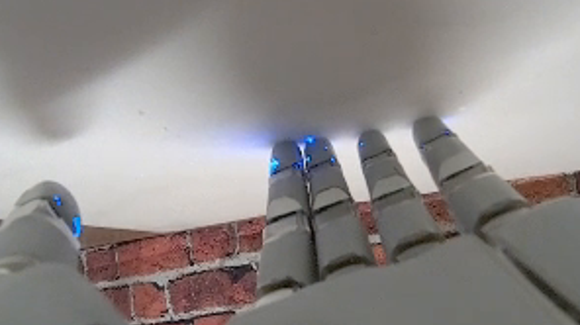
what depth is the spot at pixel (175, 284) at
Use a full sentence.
The spot at pixel (175, 284) sits 75 cm from the camera.

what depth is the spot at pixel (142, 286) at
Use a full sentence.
The spot at pixel (142, 286) sits 79 cm from the camera.

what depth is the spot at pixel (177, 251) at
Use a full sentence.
The spot at pixel (177, 251) sits 76 cm from the camera.

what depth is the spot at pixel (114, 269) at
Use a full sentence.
The spot at pixel (114, 269) sits 82 cm from the camera.

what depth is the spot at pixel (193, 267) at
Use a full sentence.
The spot at pixel (193, 267) sits 74 cm from the camera.

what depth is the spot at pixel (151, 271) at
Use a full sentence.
The spot at pixel (151, 271) sits 78 cm from the camera.

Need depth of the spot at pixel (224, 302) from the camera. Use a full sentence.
The spot at pixel (224, 302) has a depth from the camera of 71 cm.

